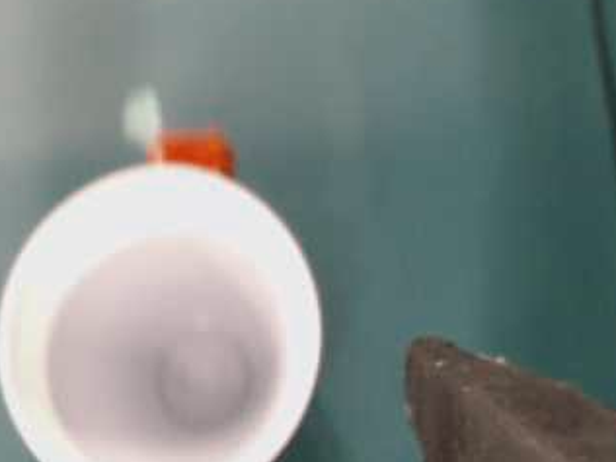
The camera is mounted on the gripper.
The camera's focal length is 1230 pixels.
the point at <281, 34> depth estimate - 40.9cm
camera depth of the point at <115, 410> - 33.1cm
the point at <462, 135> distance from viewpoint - 40.4cm
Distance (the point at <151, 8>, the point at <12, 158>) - 6.8cm
